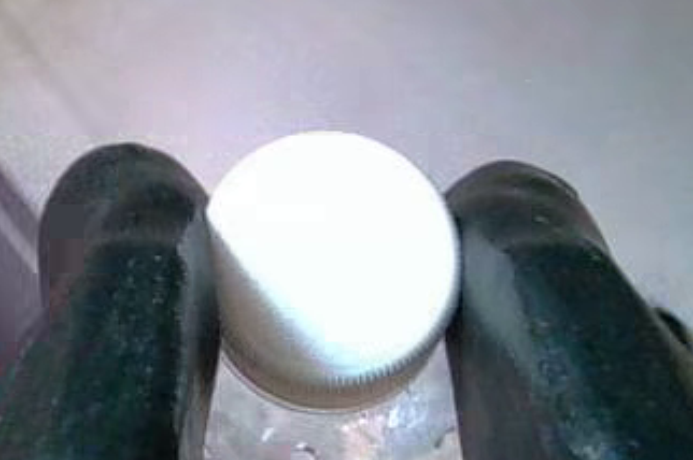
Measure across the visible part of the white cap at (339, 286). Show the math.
Real size ≈ 2.9 cm
Edges: (319, 131), (355, 404)
Size in pixels = √((355 − 319)² + (404 − 131)²) = 275 px
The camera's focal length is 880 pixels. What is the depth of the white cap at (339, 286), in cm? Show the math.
Depth = focal length × real size / size in pixels = 880 × 2.9 / 275 = 9.3 cm
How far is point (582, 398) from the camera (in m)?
0.060
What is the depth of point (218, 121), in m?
0.748
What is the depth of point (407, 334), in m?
0.084
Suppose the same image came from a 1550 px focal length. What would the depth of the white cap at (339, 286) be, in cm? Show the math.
Depth = focal length × real size / size in pixels = 1550 × 2.9 / 275 = 16.3 cm
